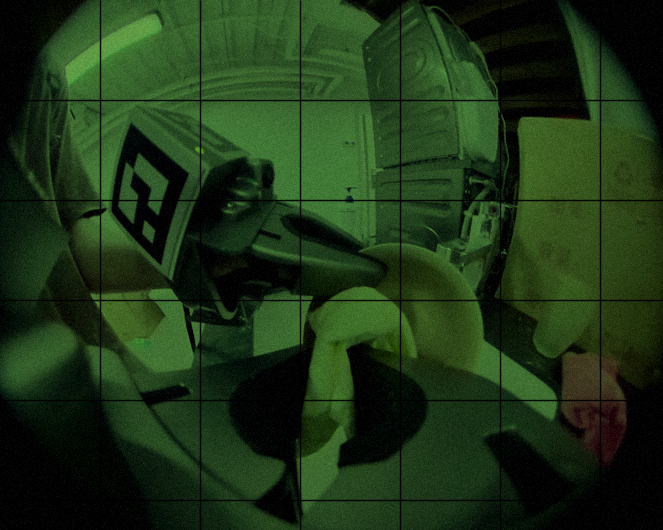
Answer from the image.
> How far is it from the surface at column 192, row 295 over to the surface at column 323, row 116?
Approx. 2613 mm
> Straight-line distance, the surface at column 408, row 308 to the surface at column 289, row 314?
Approx. 205 mm
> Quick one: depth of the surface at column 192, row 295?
Approx. 71 mm
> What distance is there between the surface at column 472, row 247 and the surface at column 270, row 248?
Approx. 227 mm
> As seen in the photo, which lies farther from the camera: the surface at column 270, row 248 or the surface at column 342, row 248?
The surface at column 342, row 248
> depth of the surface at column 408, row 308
Approx. 123 mm
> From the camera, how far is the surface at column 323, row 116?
Approx. 1694 mm
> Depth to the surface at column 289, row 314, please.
Approx. 268 mm
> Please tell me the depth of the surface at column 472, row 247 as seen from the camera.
Approx. 163 mm
